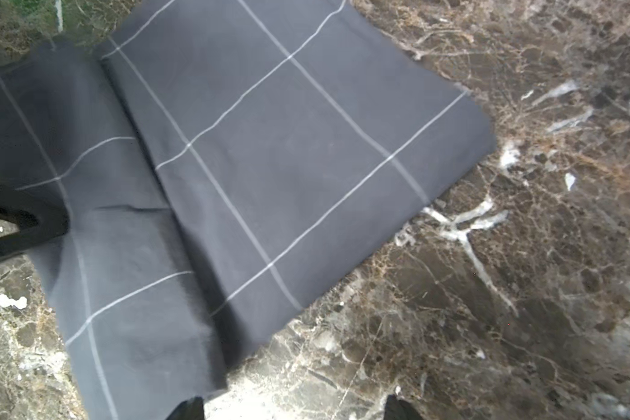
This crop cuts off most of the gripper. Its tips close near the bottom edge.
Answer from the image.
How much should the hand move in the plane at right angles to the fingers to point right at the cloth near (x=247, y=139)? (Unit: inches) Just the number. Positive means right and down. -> (-1.1, -2.1)
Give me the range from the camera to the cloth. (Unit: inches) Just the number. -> 7.5
